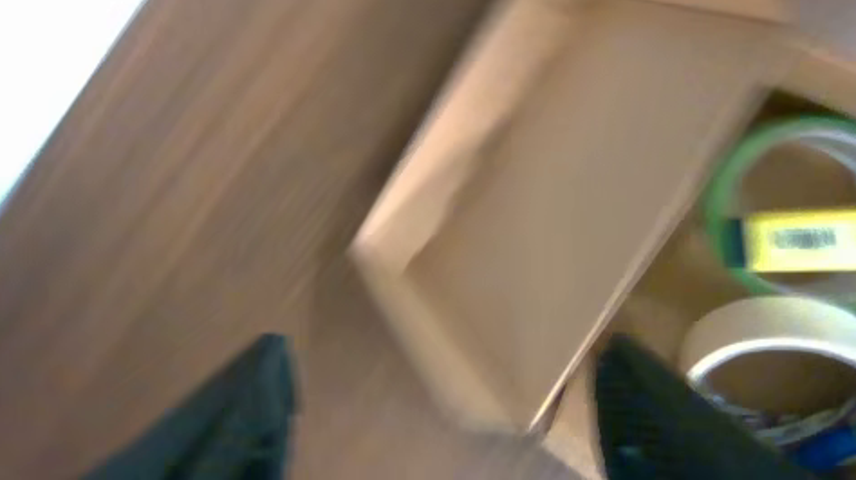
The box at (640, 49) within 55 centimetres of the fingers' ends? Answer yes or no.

Yes

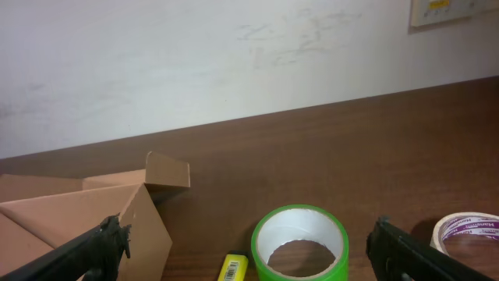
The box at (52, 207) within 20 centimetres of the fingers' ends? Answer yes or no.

No

